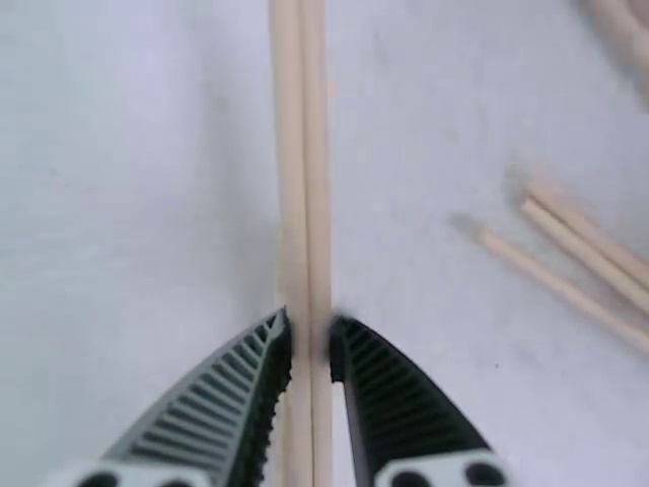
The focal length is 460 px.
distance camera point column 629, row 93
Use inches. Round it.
~5 inches
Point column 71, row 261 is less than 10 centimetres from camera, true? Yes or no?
No
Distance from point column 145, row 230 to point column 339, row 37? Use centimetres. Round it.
~9 centimetres
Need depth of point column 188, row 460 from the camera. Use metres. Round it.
~0.08 metres
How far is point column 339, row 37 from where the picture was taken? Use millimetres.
~136 millimetres
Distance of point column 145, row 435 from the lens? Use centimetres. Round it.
~9 centimetres
